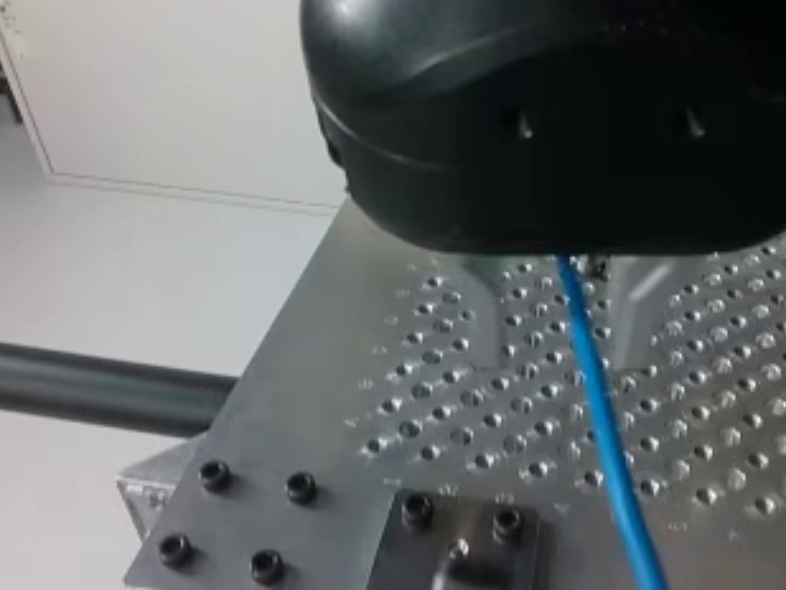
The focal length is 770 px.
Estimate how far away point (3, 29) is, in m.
1.46
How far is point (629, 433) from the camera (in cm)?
29.5
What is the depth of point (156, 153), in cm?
158.2
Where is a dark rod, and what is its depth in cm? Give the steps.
Position in the image: (103, 392)
Edge pixels: (86, 420), (95, 360)
Size in the image = √((95 − 86)² + (420 − 360)²) = 61 px
Physical size ≈ 2.7 cm
Depth = focal length × physical size ÷ size in the image = 770 × 2.7 ÷ 61 = 34.1 cm
